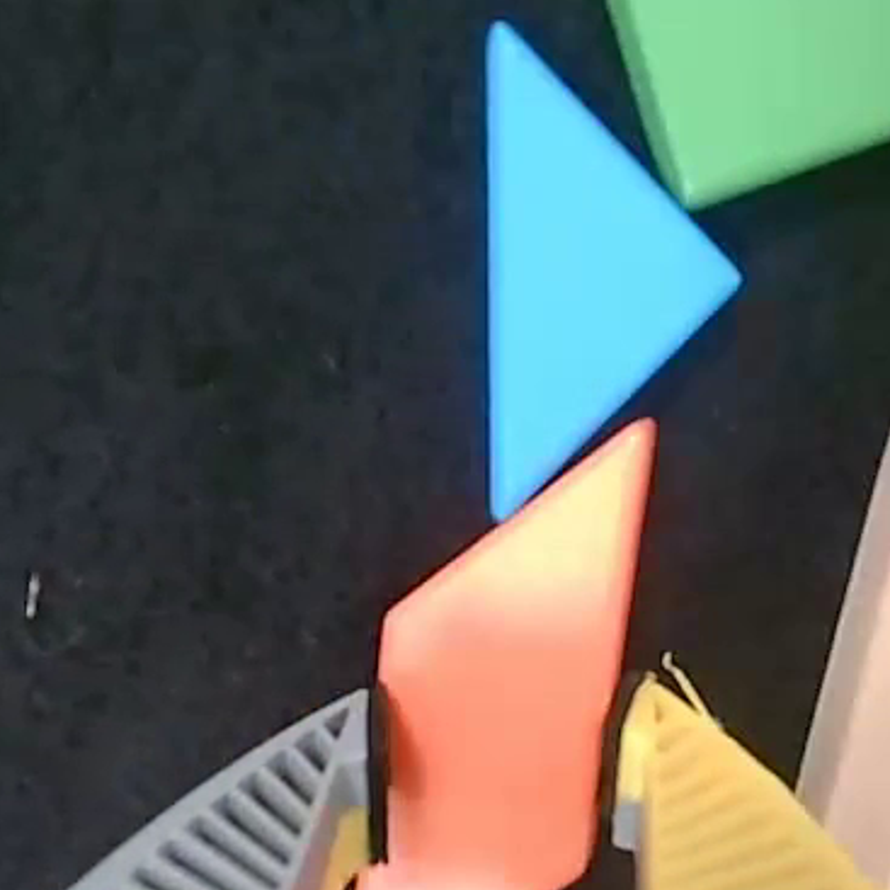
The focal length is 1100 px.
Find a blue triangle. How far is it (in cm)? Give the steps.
Location: (580, 267)
Endpoints: (489, 270), (736, 268)
Apparent span = sqrt((736 - 489)**2 + (270 - 268)**2) = 247 px
Actual span ~ 2.3 cm
Distance = focal length * actual span / apparent span = 1100 * 2.3 / 247 = 10.2 cm
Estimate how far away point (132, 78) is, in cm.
10.5
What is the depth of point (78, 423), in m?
0.112
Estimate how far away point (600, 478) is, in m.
0.111
